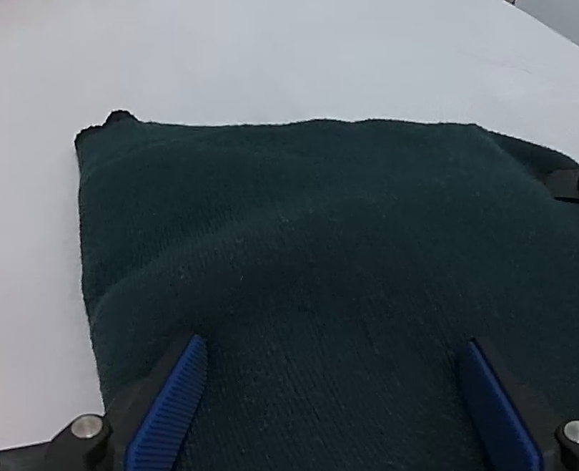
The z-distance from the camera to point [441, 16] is 41 centimetres.
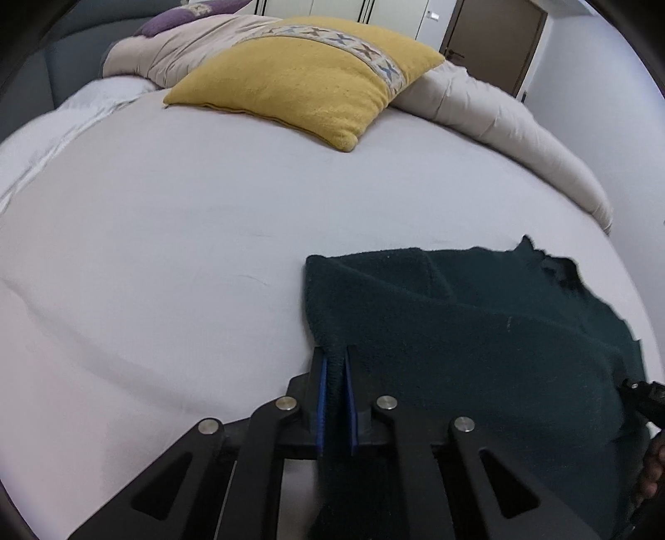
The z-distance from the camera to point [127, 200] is 16 centimetres.
